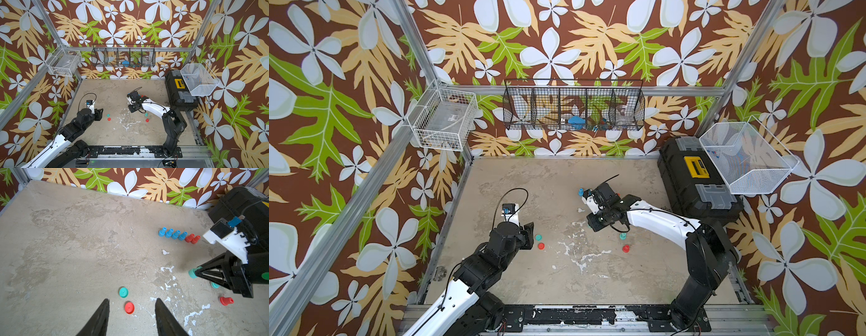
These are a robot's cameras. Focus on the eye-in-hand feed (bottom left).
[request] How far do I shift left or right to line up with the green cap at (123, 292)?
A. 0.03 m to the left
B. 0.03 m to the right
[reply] A
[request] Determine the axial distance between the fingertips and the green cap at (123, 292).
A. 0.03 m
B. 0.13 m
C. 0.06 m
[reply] B
